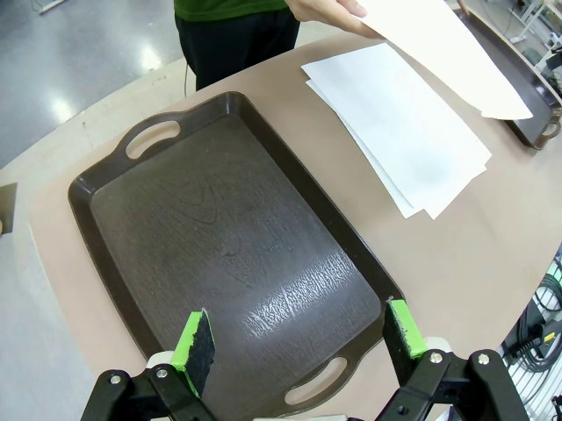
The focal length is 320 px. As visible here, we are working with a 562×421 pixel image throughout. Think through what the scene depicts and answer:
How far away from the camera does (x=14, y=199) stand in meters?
1.220

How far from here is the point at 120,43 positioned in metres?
1.618

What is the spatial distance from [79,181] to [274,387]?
363mm

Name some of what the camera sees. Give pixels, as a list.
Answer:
- lifted sheet (447, 47)

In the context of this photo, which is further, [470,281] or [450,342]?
[470,281]

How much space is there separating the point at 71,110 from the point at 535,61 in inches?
108.62

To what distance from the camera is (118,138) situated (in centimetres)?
41.5

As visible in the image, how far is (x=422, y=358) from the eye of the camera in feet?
0.291

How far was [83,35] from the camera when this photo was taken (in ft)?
5.361

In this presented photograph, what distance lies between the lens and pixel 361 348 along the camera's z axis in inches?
13.54

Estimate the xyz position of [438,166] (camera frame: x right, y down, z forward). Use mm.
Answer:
(255, -77, 461)

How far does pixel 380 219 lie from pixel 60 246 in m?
0.446

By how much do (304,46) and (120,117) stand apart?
1.272 m

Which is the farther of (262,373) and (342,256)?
(342,256)

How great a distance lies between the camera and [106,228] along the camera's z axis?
0.374m

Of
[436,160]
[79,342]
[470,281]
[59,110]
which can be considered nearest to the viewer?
[79,342]

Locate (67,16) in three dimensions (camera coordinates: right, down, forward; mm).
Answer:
(-1638, -1530, 1708)

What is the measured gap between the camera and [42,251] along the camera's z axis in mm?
360
